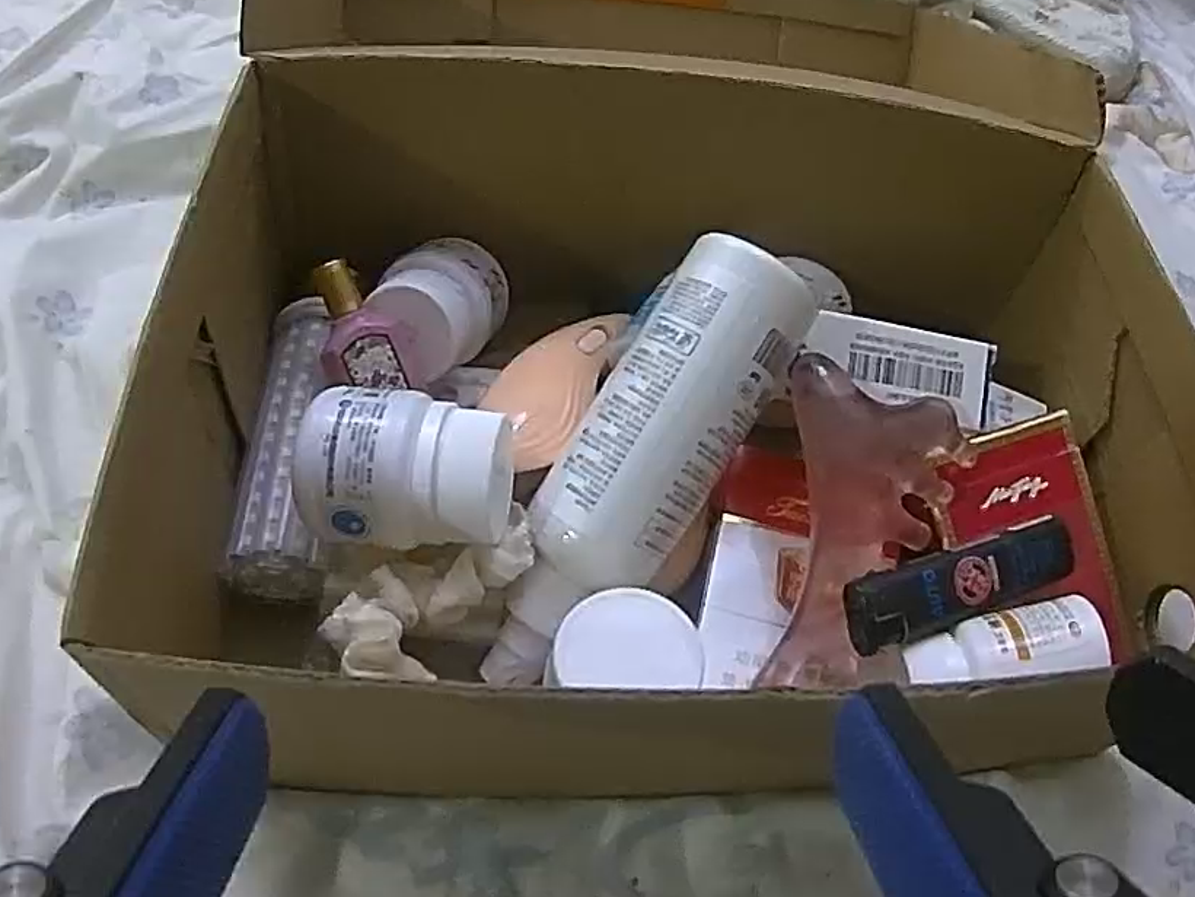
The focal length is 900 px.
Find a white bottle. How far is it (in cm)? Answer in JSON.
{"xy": [656, 439], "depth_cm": 21.5}
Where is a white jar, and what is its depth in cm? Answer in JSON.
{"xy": [388, 466], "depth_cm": 20.3}
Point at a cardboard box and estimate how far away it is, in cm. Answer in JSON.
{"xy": [590, 169], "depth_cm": 26.9}
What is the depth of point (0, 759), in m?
0.203
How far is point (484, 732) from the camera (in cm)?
16.2
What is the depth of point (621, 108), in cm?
25.2
